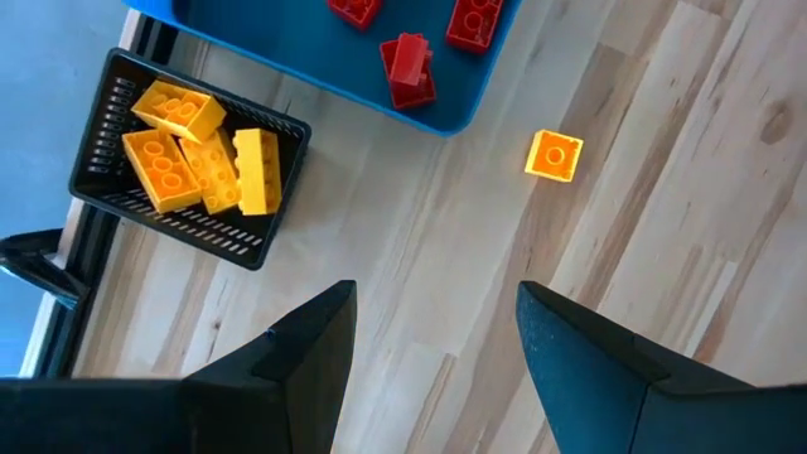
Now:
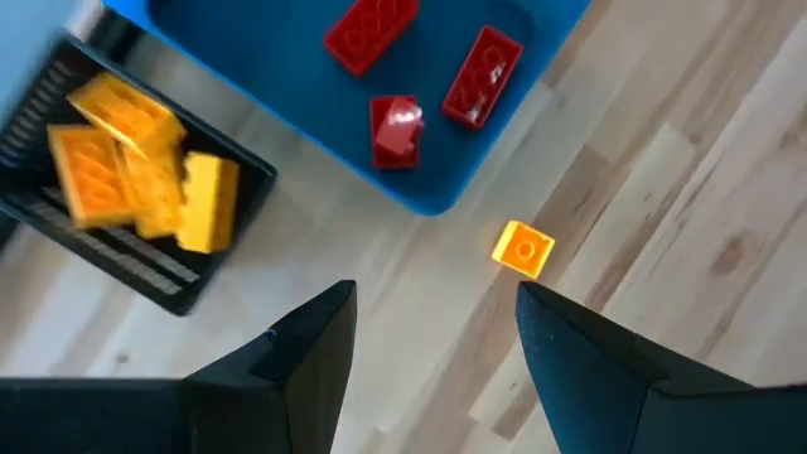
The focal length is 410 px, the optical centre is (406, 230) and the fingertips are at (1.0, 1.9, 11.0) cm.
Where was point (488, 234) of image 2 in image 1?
[517, 150]
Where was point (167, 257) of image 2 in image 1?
[234, 229]
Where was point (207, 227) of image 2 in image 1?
[260, 192]
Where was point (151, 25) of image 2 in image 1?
[182, 23]
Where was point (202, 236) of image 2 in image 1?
[257, 201]
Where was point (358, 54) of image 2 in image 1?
[361, 7]
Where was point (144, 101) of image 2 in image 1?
[188, 94]
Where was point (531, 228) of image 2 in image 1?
[557, 134]
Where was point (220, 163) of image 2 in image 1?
[261, 134]
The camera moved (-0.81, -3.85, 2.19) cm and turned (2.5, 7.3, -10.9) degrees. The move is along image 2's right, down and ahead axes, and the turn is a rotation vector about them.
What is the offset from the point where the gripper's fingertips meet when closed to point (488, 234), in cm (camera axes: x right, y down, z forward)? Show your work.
Same point in image 1: (517, 150)
Lens distortion: small
Corrected for the turn = (517, 150) rotated by (-2.5, -7.3, 10.9) degrees = (473, 187)
Parallax in y = 187 - 234 = -47 px
Pixels from centre = 187 - 230 = -43 px
Depth = (focal length * move down - pixels from centre * move ahead) / parallax = (410 * (-3.85) - (-43) * 2.19) / (-47) = (-1578.5 - (-94.17)) / (-47) = -1484.33 / (-47) = 31.6 cm
Right of the camera = (x - centre x) * depth / focal length = (488 - 406) * 31.6 / 410 = 6.3 cm
Down from the camera = (y - centre y) * depth / focal length = (234 - 230) * 31.6 / 410 = 0.3 cm
Offset = (right, down, depth) - fingertips = (6.3, 0.3, 31.6) - (1.0, 1.9, 11.0) = (5.3, -1.6, 20.6) cm
Is that point where the fingertips would close? no
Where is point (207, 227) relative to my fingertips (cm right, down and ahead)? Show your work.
Same point in image 1: (260, 192)
Lens distortion: small
Corrected for the turn = (260, 192) rotated by (-2.5, -7.3, 10.9) degrees = (208, 175)
Parallax in y = 175 - 227 = -52 px
Pixels from centre = 175 - 230 = -55 px
Depth = (focal length * move down - pixels from centre * move ahead) / parallax = (410 * (-3.85) - (-55) * 2.19) / (-52) = (-1578.5 - (-120.45)) / (-52) = -1458.05 / (-52) = 28.0 cm
Right of the camera = (x - centre x) * depth / focal length = (207 - 406) * 28.0 / 410 = -13.6 cm
Down from the camera = (y - centre y) * depth / focal length = (227 - 230) * 28.0 / 410 = -0.2 cm
Offset = (right, down, depth) - fingertips = (-13.6, -0.2, 28.0) - (1.0, 1.9, 11.0) = (-14.6, -2.1, 17.0) cm
Is that point where the fingertips would close? no
